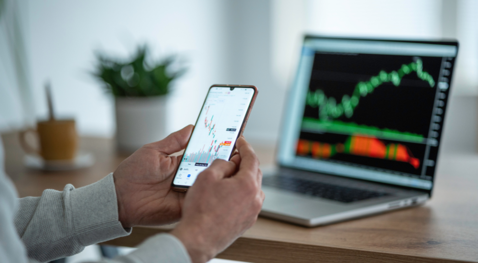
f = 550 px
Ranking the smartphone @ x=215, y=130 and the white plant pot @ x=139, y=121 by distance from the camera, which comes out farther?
the white plant pot
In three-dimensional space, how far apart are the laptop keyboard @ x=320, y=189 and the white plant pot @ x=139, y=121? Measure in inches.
approximately 17.8 in
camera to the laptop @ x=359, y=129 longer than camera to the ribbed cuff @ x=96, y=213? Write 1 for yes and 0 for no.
1
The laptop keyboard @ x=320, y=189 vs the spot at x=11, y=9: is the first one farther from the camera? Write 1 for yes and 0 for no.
0
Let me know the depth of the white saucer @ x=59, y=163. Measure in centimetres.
approximately 105.9 cm
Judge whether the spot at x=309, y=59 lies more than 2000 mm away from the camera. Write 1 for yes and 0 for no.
0
